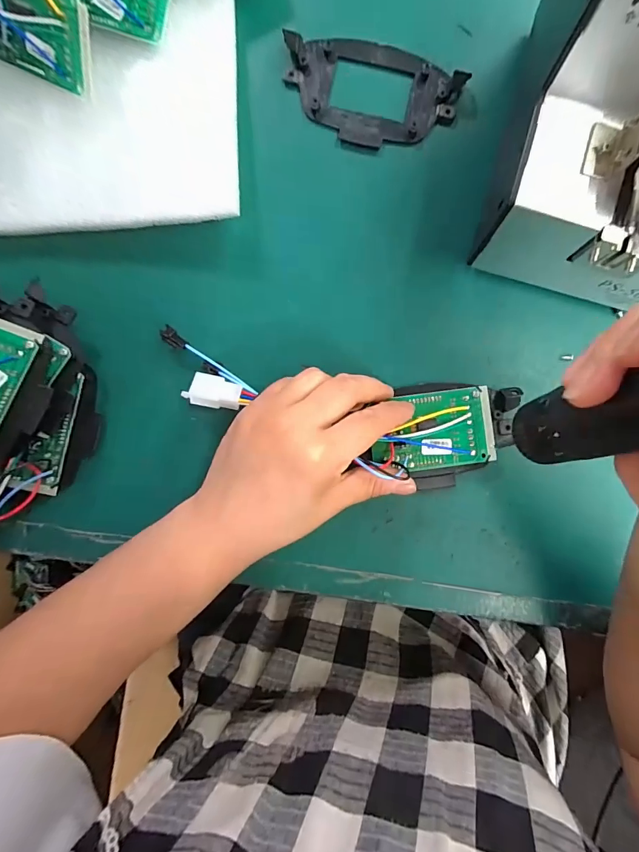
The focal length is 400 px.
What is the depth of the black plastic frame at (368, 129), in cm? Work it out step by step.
Edges: (283, 77), (456, 115)
Real size ~ 11.9 cm
Size in the image = sqrt((456 - 283)**2 + (115 - 77)**2) = 177 px
Depth = focal length * real size / size in the image = 400 * 11.9 / 177 = 26.9 cm
